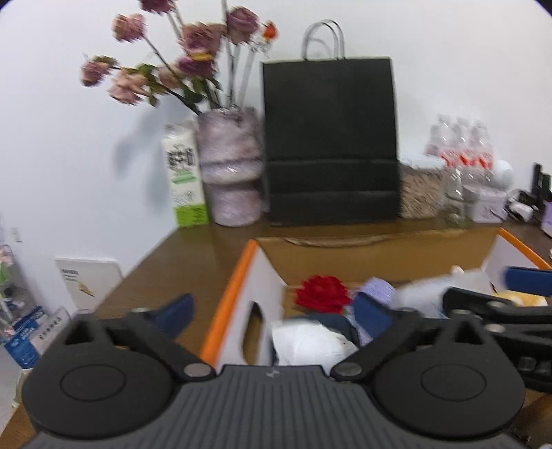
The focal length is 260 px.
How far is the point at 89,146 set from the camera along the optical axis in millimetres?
636

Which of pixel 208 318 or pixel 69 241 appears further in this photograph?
pixel 69 241

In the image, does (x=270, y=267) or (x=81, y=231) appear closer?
(x=270, y=267)

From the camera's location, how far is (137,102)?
1.252 feet

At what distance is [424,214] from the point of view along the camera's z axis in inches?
19.27

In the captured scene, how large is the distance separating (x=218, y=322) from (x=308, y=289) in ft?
0.400

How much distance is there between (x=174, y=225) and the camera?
69.7 cm

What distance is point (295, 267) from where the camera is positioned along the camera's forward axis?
11.95 inches

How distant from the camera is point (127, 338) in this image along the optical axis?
3.07 inches

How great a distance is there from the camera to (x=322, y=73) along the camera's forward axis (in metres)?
0.415

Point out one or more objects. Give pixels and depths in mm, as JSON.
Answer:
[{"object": "red flower", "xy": [323, 294], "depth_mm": 255}]

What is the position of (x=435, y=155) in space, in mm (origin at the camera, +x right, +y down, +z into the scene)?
(377, -176, 499)

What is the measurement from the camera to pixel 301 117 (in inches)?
17.78

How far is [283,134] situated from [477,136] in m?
0.503

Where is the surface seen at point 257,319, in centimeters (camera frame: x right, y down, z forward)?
(-1.4, 7.8, 21.8)

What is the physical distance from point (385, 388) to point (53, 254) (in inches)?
51.34

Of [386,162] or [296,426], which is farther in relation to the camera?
[386,162]

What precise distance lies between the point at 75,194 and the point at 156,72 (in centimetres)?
57.7
